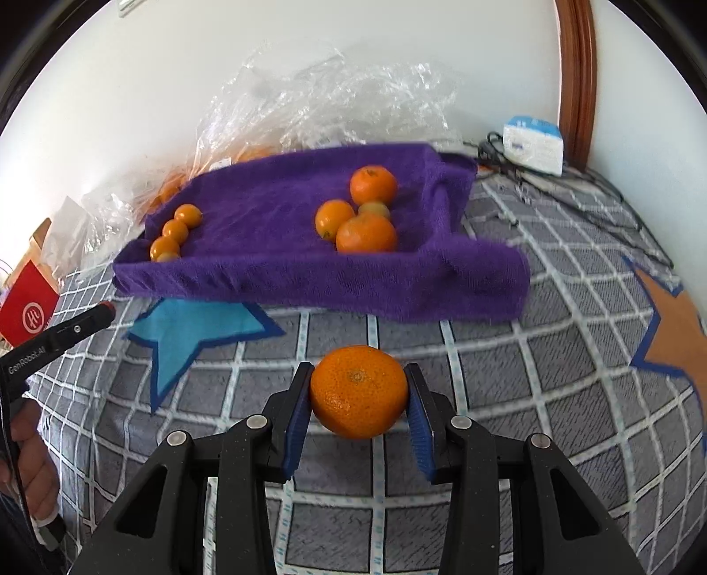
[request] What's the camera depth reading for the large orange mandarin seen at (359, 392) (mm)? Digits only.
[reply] 94
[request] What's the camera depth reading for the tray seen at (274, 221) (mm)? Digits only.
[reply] 245
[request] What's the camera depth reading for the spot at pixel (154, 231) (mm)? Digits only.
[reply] 249
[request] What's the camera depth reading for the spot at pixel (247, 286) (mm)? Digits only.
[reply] 172
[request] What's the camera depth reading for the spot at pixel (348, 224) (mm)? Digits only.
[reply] 175
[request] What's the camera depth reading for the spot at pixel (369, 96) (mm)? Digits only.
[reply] 305
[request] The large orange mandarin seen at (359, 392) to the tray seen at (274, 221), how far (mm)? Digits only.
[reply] 203
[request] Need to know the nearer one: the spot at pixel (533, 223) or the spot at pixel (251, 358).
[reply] spot at pixel (251, 358)
